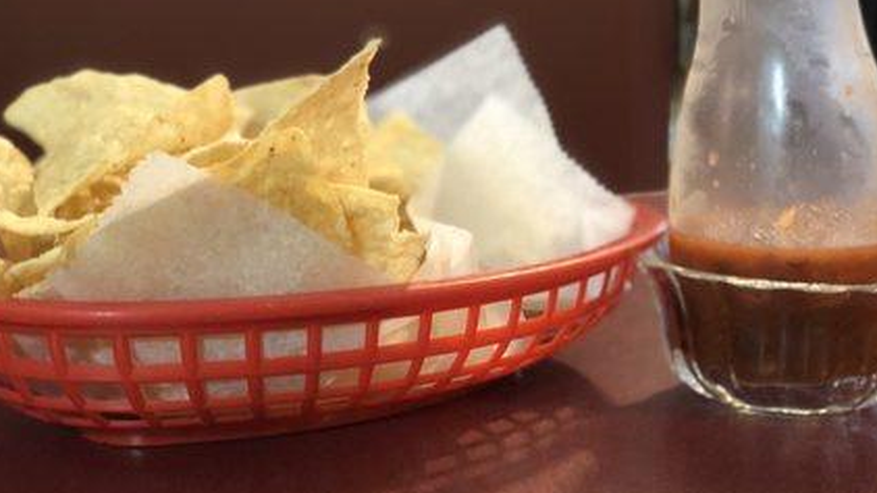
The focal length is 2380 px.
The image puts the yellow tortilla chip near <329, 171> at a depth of 28.3 in.
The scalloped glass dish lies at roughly 28.1 in from the camera.
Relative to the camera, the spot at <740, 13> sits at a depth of 28.6 in.
